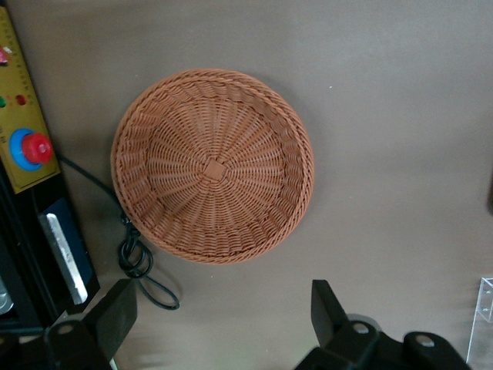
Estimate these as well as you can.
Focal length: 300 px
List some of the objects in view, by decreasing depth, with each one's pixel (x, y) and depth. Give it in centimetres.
- round wicker basket: [209, 166]; 46.5 cm
- black yellow control box: [28, 158]; 40.2 cm

